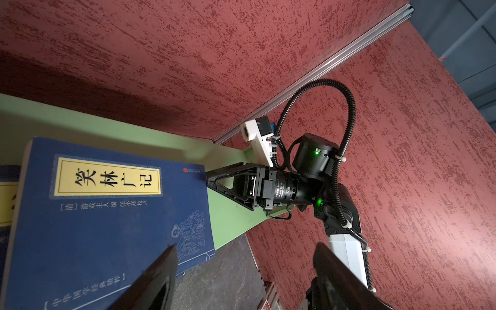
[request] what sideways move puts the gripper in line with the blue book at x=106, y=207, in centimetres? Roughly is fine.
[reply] Left by 13 cm.
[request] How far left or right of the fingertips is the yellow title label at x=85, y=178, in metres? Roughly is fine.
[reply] Left by 0.14 m.
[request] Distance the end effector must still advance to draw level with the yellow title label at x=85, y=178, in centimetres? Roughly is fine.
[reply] About 6 cm.
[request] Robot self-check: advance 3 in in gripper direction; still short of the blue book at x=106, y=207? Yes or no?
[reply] No.
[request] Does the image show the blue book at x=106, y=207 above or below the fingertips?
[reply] Above.
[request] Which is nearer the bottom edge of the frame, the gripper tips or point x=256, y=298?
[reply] Point x=256, y=298.
